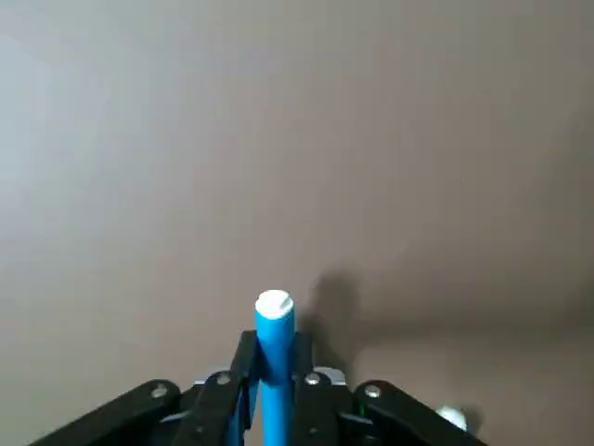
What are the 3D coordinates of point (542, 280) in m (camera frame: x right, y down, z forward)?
(0.105, 0.024, 0.154)

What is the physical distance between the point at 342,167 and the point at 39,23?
13.3 cm

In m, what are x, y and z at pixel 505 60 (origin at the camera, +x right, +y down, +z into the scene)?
(0.076, -0.060, 0.131)

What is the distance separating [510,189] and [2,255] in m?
0.23

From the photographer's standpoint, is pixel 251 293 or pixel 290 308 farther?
pixel 251 293

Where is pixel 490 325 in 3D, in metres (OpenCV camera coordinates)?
(0.087, 0.046, 0.162)

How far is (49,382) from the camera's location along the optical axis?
19.6cm

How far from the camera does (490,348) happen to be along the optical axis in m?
0.17

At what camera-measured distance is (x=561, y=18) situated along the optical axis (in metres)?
0.12

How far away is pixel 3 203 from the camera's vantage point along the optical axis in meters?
0.17

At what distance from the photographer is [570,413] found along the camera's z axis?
0.565 feet

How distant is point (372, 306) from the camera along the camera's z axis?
6.49 inches

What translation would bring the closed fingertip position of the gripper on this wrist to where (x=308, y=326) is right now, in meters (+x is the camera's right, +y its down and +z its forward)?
(0.013, -0.006, 0.016)

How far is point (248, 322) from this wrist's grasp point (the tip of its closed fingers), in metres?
0.03

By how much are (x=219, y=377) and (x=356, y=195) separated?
3.41 inches

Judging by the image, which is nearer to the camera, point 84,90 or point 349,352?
point 84,90

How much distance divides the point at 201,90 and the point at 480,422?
20.4 cm

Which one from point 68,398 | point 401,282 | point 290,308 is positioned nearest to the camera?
point 290,308

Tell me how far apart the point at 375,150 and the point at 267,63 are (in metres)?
0.05

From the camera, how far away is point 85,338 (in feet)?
0.61

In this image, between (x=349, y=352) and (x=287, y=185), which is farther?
(x=349, y=352)

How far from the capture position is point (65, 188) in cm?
16.2

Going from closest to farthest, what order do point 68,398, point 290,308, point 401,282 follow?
point 290,308
point 401,282
point 68,398

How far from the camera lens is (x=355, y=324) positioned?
16.8cm

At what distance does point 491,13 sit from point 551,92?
0.121ft

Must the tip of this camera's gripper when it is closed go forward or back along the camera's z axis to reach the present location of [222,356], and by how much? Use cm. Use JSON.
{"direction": "forward", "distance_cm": 2.5}

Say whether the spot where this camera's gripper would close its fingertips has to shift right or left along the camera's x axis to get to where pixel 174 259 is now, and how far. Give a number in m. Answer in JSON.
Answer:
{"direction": "left", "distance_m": 0.049}
